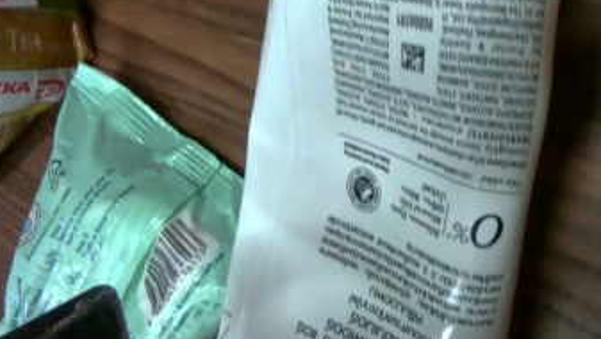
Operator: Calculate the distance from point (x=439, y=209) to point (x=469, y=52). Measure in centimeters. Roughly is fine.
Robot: 3 cm
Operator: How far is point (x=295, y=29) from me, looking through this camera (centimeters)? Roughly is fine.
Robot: 10 cm
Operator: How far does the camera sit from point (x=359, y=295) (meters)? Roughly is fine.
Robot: 0.11 m
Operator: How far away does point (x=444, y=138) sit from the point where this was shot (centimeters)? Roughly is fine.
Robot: 9 cm
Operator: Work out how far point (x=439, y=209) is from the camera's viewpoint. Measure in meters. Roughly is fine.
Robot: 0.09 m
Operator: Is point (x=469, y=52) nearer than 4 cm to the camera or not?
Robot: no
